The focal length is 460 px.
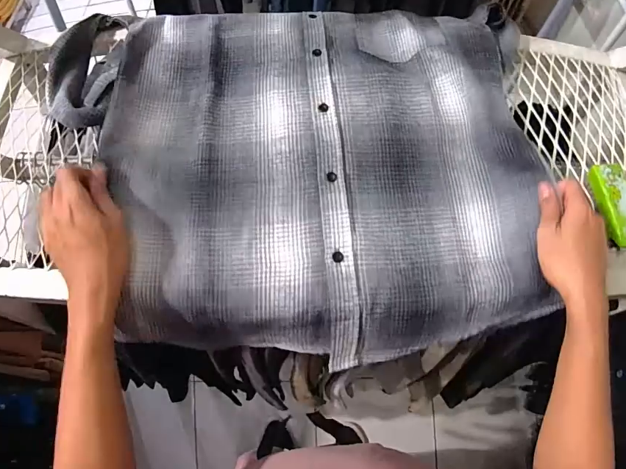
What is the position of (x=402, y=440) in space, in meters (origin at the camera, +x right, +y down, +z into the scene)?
(0.293, 0.692, 1.385)

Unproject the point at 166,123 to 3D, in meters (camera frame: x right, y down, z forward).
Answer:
(-0.171, -0.129, 0.497)

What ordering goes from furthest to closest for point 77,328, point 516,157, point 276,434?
point 276,434
point 516,157
point 77,328

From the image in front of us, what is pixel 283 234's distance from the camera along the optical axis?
0.452 m

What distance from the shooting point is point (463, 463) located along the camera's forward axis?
1.281 meters

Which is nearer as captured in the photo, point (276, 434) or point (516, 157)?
point (516, 157)

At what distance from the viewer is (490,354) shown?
27.26 inches

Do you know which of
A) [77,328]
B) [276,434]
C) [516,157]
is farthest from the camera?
[276,434]

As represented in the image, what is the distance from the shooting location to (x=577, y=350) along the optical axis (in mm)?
352

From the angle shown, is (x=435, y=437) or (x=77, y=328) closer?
(x=77, y=328)

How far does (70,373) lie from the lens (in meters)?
0.358

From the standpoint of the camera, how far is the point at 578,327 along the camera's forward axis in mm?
351

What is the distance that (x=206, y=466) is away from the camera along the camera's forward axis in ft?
4.325

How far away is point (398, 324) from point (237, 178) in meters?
0.226

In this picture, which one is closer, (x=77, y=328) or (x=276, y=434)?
(x=77, y=328)

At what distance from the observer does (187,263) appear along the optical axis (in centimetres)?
43.8

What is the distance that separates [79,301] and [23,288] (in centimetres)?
12.1

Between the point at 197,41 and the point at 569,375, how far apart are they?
0.579 m

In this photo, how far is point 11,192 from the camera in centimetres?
83.4

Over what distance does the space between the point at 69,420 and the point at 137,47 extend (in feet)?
1.433

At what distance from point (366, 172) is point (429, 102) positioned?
0.122 m

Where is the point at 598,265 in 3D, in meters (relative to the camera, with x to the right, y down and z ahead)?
(0.263, 0.030, 0.360)

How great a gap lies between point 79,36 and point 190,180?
0.929ft
